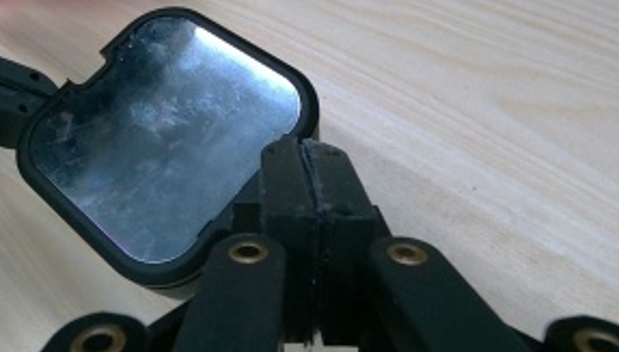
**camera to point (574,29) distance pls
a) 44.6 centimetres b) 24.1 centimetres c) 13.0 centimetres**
b

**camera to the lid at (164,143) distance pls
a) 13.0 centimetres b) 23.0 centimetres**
a

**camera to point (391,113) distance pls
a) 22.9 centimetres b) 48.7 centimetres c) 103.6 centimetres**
a

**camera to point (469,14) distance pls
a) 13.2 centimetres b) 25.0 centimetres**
b

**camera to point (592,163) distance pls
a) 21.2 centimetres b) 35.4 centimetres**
a

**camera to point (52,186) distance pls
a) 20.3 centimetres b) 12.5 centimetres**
b

